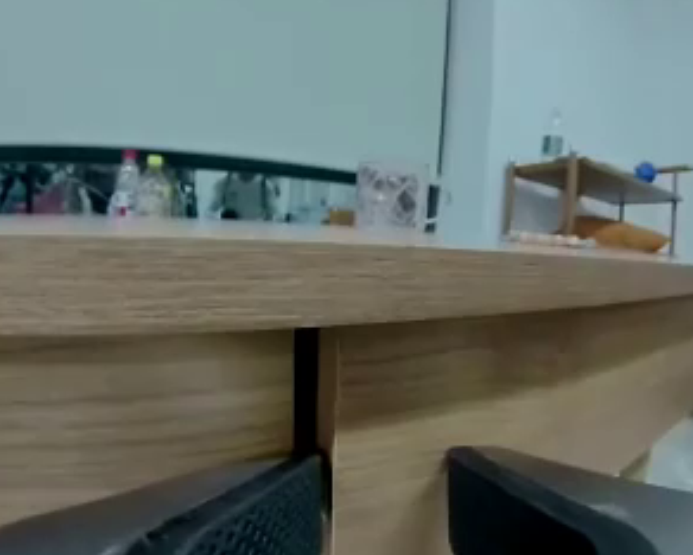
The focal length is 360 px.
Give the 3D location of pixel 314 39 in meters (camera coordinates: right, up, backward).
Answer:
(-0.104, 0.710, -0.955)

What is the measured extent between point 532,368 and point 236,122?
39.60 inches

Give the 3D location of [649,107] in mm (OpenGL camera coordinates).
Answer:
(1401, 802, -1258)

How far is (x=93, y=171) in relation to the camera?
2.889 feet

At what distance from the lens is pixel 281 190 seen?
111.3 cm

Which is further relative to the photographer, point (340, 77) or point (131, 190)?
point (340, 77)

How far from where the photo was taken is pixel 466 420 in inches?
3.93

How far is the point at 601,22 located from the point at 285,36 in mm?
1317

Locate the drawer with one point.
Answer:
(558,383)

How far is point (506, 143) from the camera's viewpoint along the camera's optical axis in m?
1.018

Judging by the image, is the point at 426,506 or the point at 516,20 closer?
the point at 426,506

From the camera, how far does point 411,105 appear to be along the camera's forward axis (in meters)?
1.111

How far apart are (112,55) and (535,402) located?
1.133 metres

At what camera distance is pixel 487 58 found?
977mm

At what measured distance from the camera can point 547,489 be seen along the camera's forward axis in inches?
2.61

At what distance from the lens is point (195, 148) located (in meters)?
0.898

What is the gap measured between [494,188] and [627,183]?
1.362ft

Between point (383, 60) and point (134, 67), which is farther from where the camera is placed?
point (383, 60)
